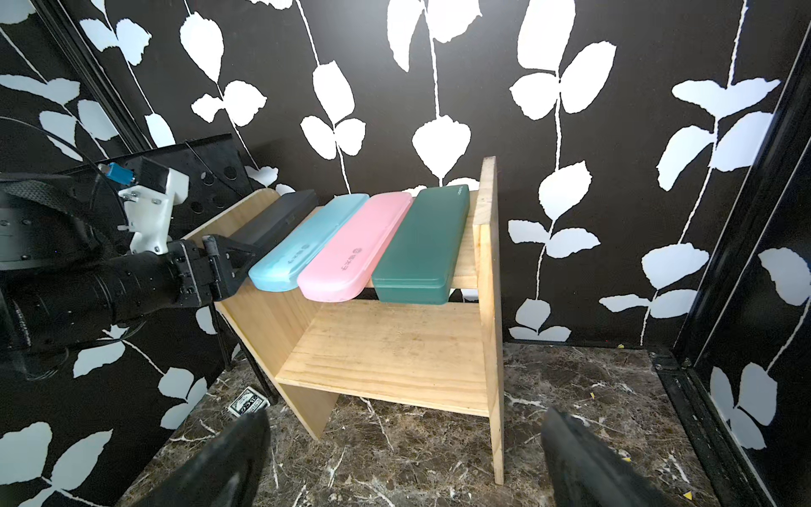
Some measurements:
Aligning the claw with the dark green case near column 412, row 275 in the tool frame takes 8 mm to the right and 34 mm down.
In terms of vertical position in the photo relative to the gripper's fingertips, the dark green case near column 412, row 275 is further up.
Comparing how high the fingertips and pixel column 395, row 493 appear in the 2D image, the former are higher.
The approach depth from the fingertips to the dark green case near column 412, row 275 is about 154 mm.
